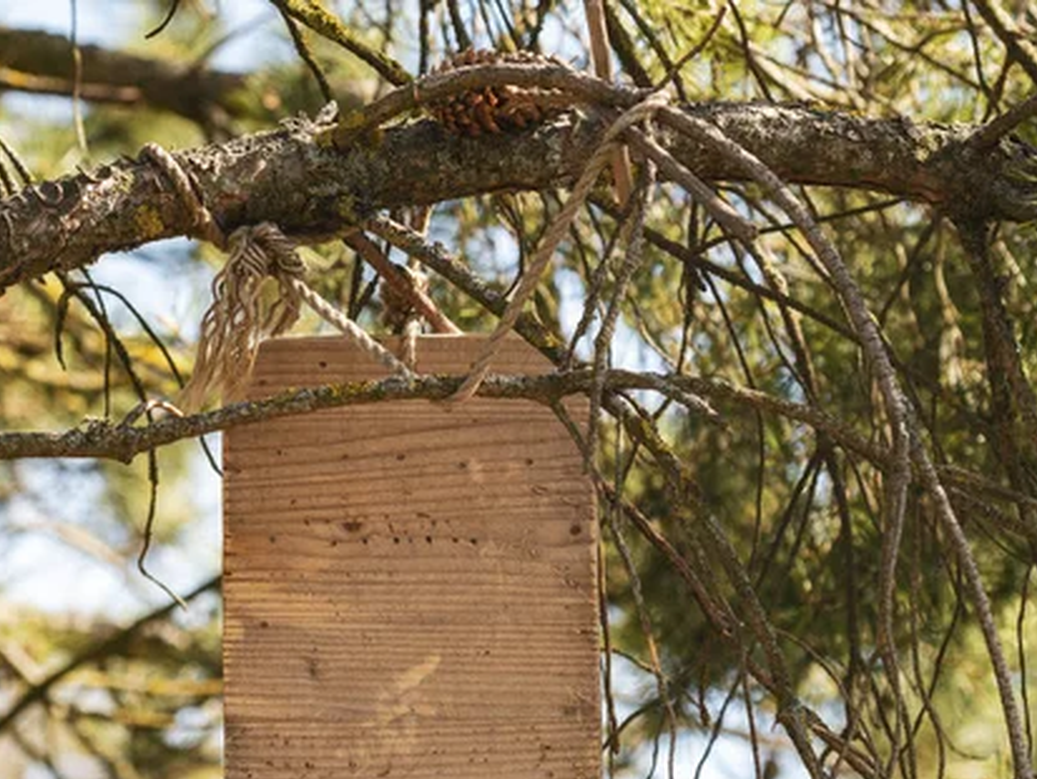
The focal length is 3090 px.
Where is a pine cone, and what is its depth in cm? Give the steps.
Position in the image: (493, 99)
Edge pixels: (428, 109), (551, 91)
Apparent span = sqrt((551 - 428)**2 + (109 - 91)**2) = 124 px
Actual span ~ 4.5 cm
Distance from the camera = focal length * actual span / apparent span = 3090 * 4.5 / 124 = 112.1 cm
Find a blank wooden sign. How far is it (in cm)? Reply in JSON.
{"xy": [410, 649], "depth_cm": 113.1}
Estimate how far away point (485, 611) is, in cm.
113.3
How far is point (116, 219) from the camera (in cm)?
109.5
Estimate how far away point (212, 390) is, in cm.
112.7
